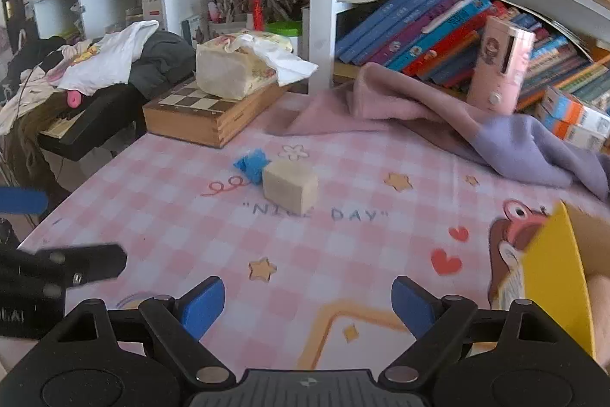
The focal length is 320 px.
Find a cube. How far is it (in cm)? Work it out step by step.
Pixel: (289, 183)
Endpoints: (262, 185), (317, 188)
Size in the image = sqrt((317 - 262)^2 + (188 - 185)^2) = 55 px
Physical size: about 5.9 cm
Depth = focal length * physical size / size in the image = 320 * 5.9 / 55 = 34.3 cm
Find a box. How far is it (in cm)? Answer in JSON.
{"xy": [189, 115], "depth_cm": 40.8}
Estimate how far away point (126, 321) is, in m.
0.08
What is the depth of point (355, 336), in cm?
24.2
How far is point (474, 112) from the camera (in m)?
0.41
